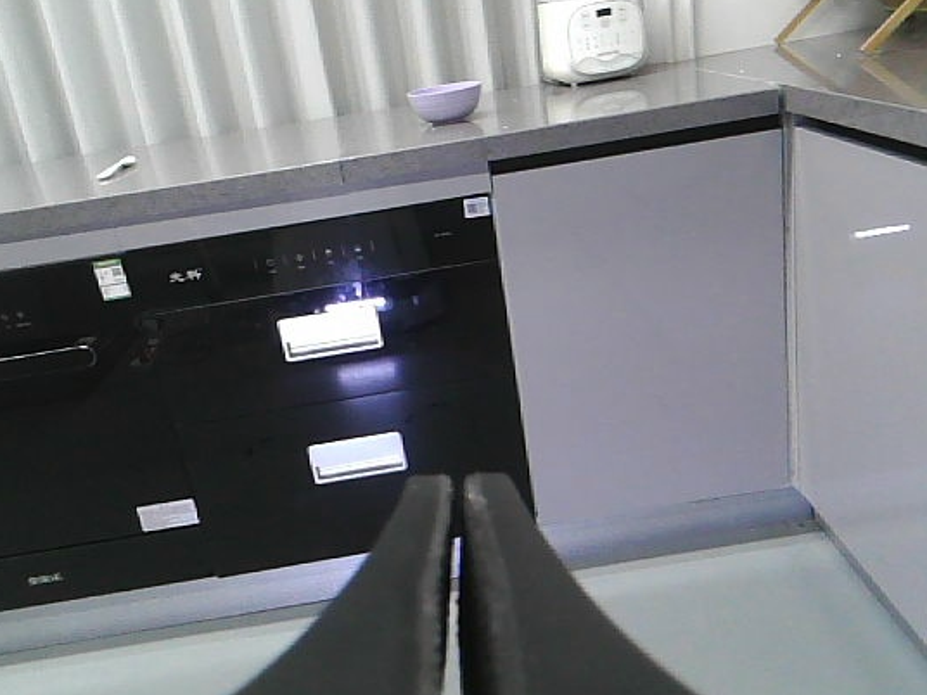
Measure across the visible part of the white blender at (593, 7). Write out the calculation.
True size: about 21.1 cm
Edge pixels: (536, 11), (642, 5)
Apparent size = sqrt((642 - 536)^2 + (11 - 5)^2) = 106 px
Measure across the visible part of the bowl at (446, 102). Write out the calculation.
True size: about 11.3 cm
Edge pixels: (413, 107), (478, 98)
Apparent size = sqrt((478 - 413)^2 + (107 - 98)^2) = 66 px
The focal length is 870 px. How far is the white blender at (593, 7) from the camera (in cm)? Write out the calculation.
Depth = focal length * true size / apparent size = 870 * 21.1 / 106 = 173.2 cm
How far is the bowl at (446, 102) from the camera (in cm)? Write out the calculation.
Depth = focal length * true size / apparent size = 870 * 11.3 / 66 = 149.0 cm
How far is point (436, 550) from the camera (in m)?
0.10
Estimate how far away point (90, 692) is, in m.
1.53
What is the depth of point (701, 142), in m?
1.35
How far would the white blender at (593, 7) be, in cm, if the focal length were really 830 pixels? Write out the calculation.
Depth = focal length * true size / apparent size = 830 * 21.1 / 106 = 165.2 cm
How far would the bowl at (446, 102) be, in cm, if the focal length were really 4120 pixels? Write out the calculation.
Depth = focal length * true size / apparent size = 4120 * 11.3 / 66 = 705.4 cm
